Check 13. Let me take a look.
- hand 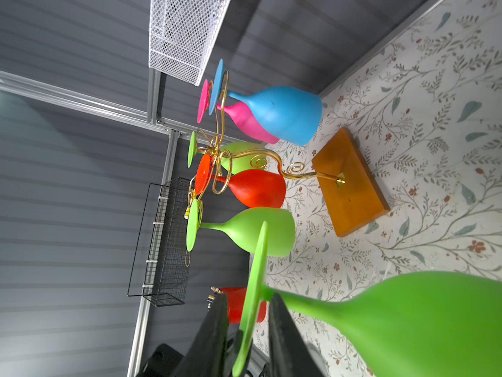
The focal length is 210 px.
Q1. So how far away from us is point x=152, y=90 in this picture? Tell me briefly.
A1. Its depth is about 64.8 cm.

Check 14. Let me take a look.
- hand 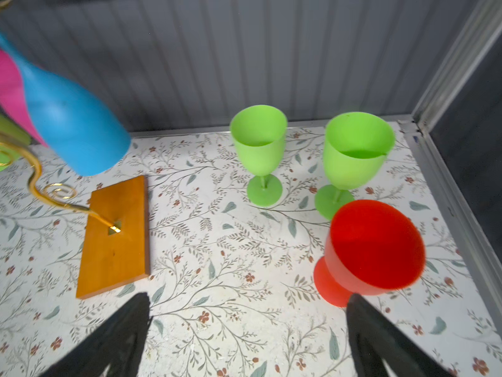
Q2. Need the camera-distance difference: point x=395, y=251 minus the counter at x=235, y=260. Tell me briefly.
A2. Roughly -14.7 cm.

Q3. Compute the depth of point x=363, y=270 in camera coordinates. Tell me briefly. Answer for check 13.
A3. Close to 43.0 cm.

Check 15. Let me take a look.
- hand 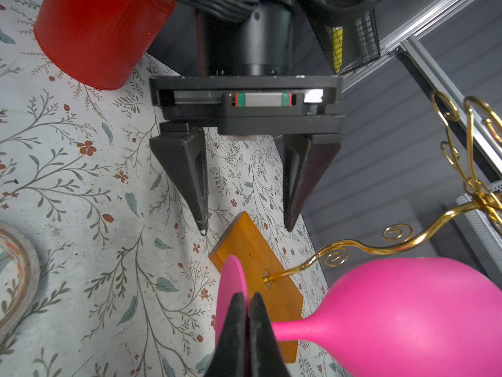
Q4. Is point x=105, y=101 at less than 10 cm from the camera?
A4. No.

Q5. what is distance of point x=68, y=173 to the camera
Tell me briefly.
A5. It's roughly 21.6 cm from the lens.

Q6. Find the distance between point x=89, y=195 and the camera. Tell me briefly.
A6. Close to 22.4 cm.

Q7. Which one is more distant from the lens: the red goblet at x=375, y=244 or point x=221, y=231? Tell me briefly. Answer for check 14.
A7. My answer is point x=221, y=231.

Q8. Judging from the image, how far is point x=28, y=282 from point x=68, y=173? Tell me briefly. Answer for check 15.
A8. Roughly 10.8 cm in a straight line.

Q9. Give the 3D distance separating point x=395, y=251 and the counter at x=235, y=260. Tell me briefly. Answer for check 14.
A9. My estimate is 24.4 cm.

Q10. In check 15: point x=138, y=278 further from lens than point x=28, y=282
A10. Yes.

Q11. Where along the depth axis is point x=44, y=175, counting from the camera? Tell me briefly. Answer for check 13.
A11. The camera is 67.4 cm from point x=44, y=175.

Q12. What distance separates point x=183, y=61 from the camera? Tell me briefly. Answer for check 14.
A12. About 45.2 cm from the camera.

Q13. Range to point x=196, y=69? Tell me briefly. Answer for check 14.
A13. 46.4 cm.

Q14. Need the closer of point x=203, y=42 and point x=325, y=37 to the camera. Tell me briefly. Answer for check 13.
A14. It looks like point x=203, y=42 is nearer.

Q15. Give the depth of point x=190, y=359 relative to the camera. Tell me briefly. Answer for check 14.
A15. Depth: 31.1 cm.

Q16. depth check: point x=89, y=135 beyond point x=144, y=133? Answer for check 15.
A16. No.

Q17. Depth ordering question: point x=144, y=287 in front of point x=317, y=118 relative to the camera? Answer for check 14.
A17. Yes.

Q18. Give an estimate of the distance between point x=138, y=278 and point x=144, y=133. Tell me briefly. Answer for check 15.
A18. Best guess: 19.3 cm.

